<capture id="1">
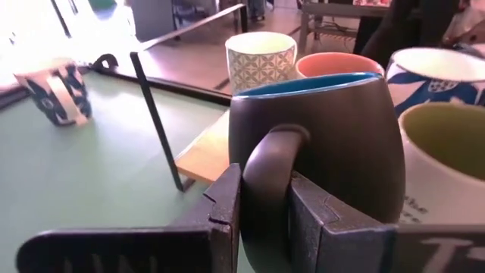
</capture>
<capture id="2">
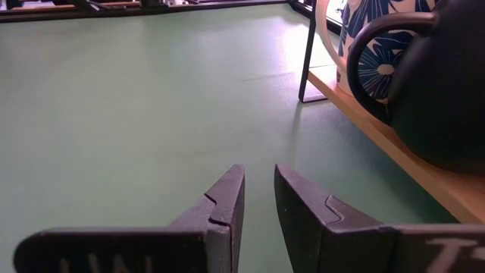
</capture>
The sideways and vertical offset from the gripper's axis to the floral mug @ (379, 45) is ten centimetres right and six centimetres up.
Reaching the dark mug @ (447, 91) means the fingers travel eleven centimetres right, three centimetres up and five centimetres forward.
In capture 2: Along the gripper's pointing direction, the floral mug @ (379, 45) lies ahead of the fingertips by twelve centimetres.
